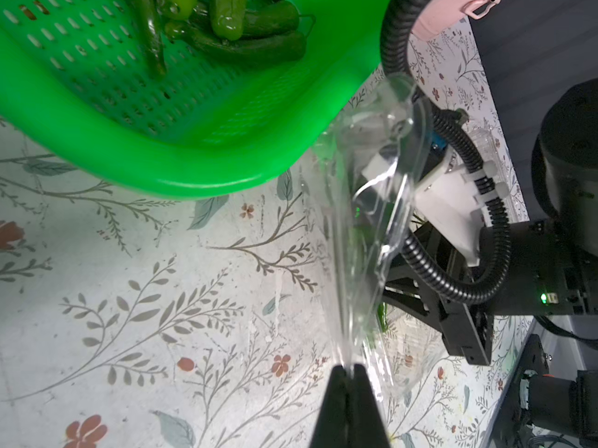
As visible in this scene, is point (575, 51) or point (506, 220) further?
point (575, 51)

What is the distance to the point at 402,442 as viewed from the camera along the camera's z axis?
28.2cm

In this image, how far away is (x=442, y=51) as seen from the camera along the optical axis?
42.8cm

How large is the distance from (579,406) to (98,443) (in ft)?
1.613

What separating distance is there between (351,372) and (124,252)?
14.5cm

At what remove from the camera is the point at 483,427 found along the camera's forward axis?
0.357 meters

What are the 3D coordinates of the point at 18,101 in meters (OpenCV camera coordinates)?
(-0.071, -0.030, 0.091)

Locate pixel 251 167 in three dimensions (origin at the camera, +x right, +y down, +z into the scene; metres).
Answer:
(-0.017, -0.021, 0.123)

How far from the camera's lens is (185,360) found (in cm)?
19.4

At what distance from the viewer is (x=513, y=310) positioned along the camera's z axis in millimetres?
182

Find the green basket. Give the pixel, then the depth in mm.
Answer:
(190, 157), 112 mm

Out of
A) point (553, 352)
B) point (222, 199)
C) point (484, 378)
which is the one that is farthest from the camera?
point (553, 352)

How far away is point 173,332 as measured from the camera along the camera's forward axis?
193 mm

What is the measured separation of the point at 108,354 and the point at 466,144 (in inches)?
8.24

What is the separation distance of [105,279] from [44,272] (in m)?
0.024

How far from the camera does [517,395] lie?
0.402m

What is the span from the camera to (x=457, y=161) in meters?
0.175

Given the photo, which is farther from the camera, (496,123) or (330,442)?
(496,123)
